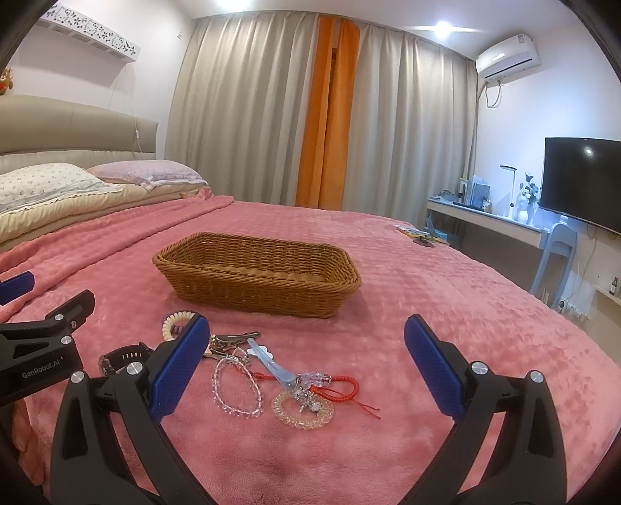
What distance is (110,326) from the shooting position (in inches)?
8.28

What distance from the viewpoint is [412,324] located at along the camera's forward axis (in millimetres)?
103

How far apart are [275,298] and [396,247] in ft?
1.905

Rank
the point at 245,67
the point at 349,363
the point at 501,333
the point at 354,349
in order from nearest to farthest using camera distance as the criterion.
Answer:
the point at 349,363, the point at 354,349, the point at 501,333, the point at 245,67

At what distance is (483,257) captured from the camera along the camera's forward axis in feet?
5.524

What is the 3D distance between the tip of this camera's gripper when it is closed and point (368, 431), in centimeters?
11.9

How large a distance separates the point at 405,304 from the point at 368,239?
0.461m

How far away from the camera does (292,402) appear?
0.582 ft

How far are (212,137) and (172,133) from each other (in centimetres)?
47.5

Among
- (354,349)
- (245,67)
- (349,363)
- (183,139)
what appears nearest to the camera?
(349,363)

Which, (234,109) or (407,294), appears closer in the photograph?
(407,294)

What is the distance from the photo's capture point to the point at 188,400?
6.12 inches

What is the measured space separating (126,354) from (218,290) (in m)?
0.150

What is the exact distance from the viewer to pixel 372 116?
1912 mm

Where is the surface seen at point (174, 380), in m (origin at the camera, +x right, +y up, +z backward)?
(-0.049, -0.047, -0.068)

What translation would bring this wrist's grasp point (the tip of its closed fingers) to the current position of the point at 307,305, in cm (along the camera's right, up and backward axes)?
(-0.4, -3.2, -17.4)

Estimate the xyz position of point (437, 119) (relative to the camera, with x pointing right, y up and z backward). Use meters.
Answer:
(1.290, 1.342, -1.891)

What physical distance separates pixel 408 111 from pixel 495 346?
230.6cm

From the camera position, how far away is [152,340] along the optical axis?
0.704ft

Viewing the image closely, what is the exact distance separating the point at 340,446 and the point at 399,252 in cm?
65.0

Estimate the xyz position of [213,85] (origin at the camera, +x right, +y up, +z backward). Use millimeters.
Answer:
(-934, 1625, -1771)

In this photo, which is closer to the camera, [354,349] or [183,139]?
[354,349]

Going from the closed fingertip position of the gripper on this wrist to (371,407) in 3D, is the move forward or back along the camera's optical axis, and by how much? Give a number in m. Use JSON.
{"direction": "forward", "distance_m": 0.046}

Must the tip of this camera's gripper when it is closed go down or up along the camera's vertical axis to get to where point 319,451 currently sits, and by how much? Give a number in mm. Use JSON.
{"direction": "down", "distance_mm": 109}

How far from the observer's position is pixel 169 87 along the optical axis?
1.621 m

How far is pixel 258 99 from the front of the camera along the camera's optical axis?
1847mm

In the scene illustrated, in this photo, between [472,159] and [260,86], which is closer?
[260,86]
